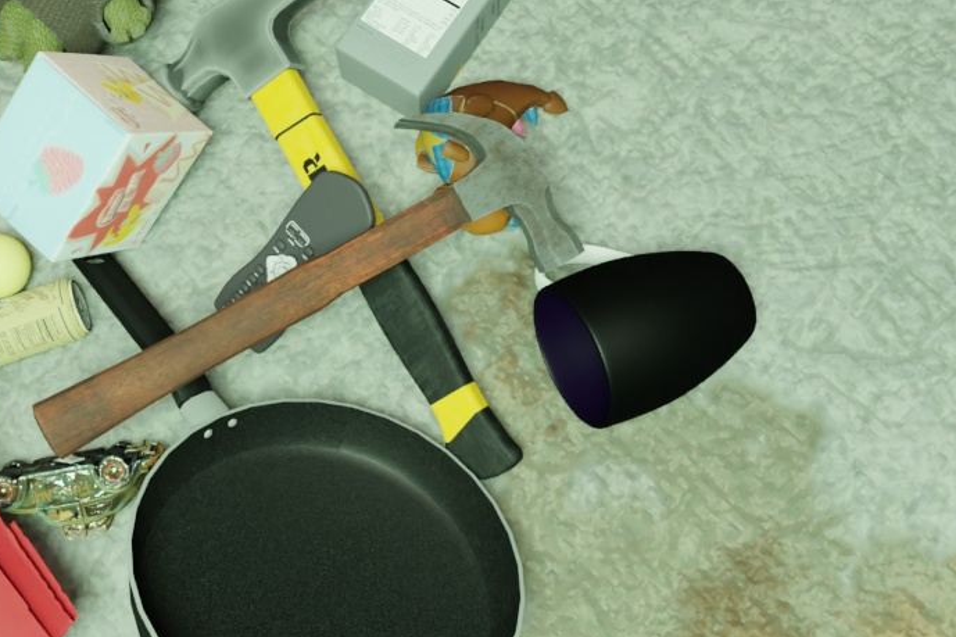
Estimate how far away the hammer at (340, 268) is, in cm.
67.9
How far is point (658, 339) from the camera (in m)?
0.667
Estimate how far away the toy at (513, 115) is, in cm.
76.1
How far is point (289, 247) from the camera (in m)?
0.734
